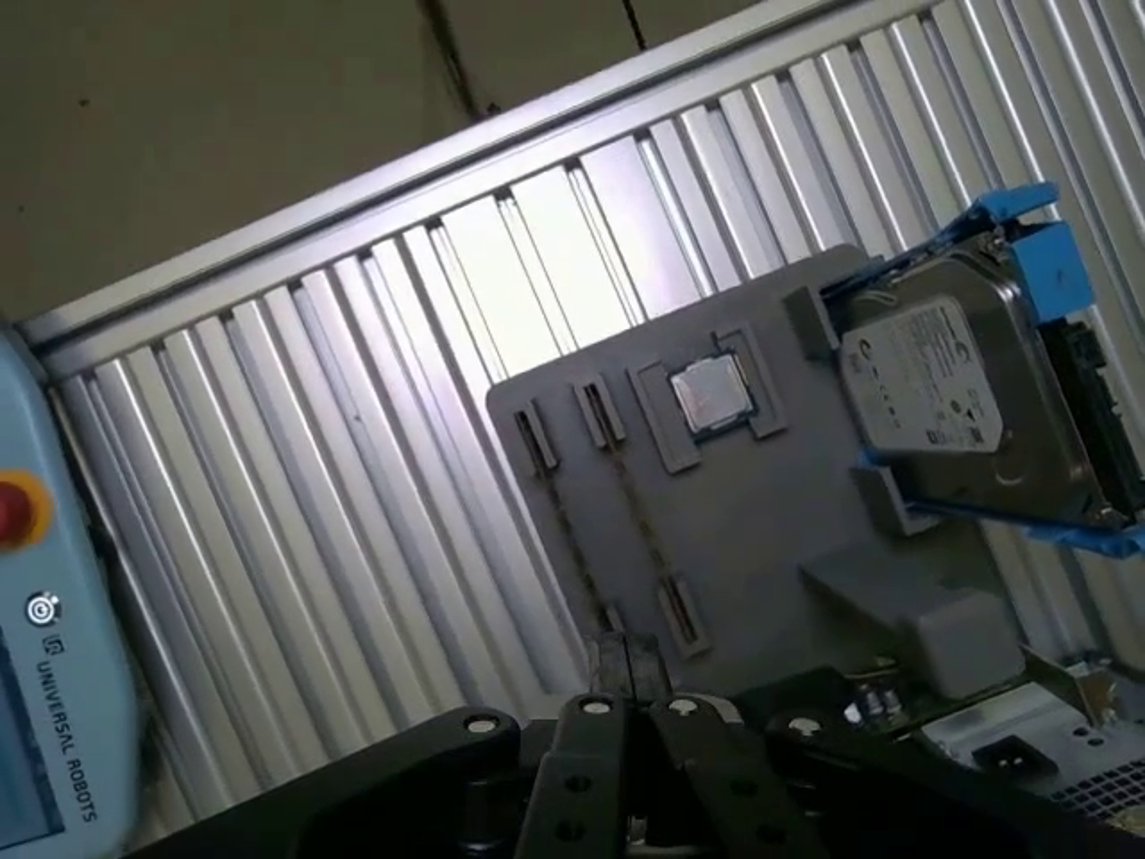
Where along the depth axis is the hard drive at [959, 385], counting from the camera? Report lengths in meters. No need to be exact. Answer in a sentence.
From where the picture was taken, the hard drive at [959, 385] is about 0.26 m away.
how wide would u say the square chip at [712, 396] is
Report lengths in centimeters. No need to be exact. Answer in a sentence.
Measured across, the square chip at [712, 396] comes to 3 cm.
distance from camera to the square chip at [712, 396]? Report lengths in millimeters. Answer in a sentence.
The square chip at [712, 396] lies at roughly 347 mm from the camera.
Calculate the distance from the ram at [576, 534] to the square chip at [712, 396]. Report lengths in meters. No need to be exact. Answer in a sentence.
The segment joining the ram at [576, 534] and the square chip at [712, 396] has a length of 0.10 m.
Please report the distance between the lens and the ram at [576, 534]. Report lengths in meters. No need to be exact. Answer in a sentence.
From where the picture was taken, the ram at [576, 534] is about 0.36 m away.
